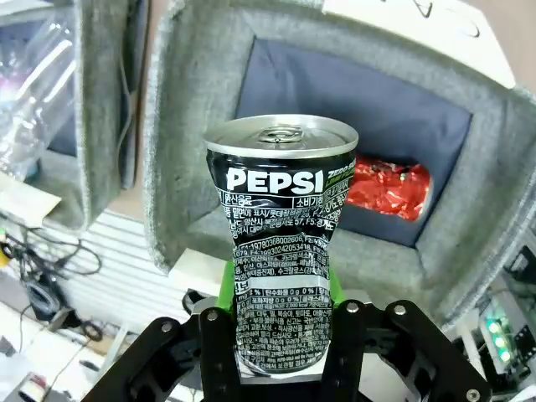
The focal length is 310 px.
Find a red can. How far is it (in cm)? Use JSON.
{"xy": [386, 190], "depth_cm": 23.9}
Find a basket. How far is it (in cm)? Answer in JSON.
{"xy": [197, 126], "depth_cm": 24.9}
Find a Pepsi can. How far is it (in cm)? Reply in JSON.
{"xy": [280, 243], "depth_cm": 11.9}
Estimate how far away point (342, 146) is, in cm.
10.8
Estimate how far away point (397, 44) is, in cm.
19.9
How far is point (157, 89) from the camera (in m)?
0.172
